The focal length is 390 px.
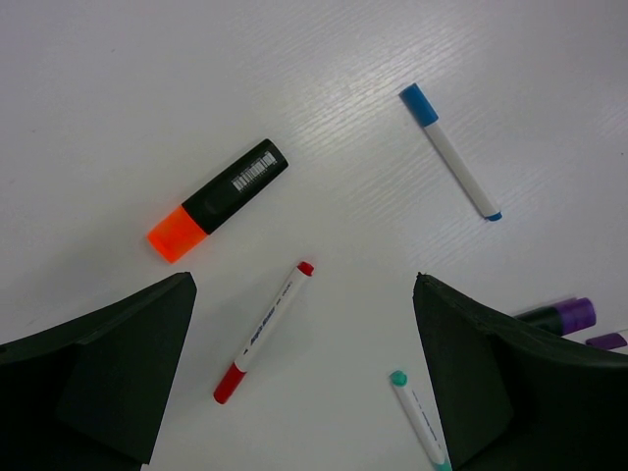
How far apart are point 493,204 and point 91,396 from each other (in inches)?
11.29

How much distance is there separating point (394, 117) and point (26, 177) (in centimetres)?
24.9

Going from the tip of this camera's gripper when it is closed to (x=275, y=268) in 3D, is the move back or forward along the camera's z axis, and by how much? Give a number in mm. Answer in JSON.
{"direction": "forward", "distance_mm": 131}

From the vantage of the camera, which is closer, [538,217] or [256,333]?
[256,333]

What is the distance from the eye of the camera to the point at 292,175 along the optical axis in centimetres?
27.2

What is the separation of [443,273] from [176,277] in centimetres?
22.3

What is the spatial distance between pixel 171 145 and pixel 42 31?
0.099 meters

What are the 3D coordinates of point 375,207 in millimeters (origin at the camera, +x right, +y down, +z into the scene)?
(43, -21, 285)

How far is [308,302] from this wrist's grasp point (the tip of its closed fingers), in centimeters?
14.3

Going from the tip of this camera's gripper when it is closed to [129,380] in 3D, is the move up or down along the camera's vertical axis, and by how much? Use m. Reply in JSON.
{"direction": "down", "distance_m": 0.019}

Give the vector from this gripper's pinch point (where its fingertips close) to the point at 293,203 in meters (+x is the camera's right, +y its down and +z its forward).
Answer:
(-0.010, -0.042, 0.126)

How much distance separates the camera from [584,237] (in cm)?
31.8

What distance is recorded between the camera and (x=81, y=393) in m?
0.080

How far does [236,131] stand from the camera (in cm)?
26.1

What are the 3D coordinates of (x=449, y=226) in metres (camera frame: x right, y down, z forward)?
(0.102, -0.008, 0.297)

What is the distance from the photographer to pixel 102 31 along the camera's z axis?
0.239 metres

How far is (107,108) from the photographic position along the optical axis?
9.68 inches

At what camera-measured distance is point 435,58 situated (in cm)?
27.4

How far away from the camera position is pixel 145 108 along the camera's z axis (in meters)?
0.250

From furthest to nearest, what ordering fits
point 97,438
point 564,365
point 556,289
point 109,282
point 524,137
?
point 556,289, point 524,137, point 109,282, point 97,438, point 564,365

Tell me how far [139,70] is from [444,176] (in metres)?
0.223

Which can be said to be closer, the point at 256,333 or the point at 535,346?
the point at 535,346

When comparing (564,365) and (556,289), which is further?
(556,289)

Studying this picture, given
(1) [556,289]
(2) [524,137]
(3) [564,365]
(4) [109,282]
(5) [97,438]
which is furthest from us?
(1) [556,289]

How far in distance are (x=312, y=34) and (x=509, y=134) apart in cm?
16.5

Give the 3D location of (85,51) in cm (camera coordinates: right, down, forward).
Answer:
(-14.6, -11.6, 23.9)

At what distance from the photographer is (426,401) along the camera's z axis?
12.56 inches
